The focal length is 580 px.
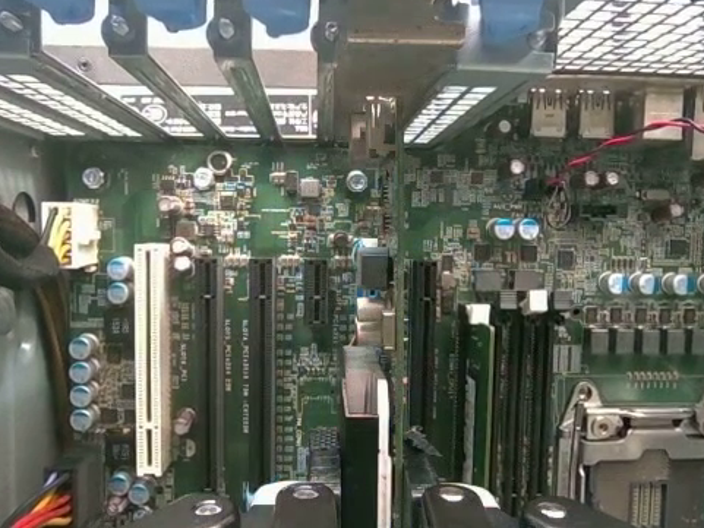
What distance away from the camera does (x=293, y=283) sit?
224 mm

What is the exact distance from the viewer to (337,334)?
0.23 meters

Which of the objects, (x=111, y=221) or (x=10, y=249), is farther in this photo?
(x=111, y=221)

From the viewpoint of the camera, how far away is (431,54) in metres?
0.11

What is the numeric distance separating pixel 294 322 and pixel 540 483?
118 millimetres

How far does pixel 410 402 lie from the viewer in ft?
0.74

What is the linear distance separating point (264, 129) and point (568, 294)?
0.12 metres

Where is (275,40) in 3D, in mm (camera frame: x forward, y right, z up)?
(111, -15, 43)

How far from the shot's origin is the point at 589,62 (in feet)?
0.59

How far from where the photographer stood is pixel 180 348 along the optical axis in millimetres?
222

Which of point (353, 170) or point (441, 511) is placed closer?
point (441, 511)

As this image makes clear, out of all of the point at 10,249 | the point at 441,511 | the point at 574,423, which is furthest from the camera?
the point at 574,423

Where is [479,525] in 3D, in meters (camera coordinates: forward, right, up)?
(0.095, 0.021, -0.043)

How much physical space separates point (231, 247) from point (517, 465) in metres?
0.14

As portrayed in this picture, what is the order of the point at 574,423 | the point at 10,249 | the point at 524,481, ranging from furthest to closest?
the point at 524,481 > the point at 574,423 > the point at 10,249

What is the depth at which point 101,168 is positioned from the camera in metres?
0.22

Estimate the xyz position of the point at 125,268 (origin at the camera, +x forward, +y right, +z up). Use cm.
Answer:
(21.3, -8.5, -0.2)

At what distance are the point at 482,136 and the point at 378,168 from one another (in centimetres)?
4.2

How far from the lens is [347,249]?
0.22 m

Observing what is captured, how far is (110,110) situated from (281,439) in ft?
0.45

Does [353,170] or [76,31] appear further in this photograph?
[353,170]

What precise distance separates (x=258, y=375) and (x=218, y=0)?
0.490 feet

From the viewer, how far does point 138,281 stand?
0.686 feet
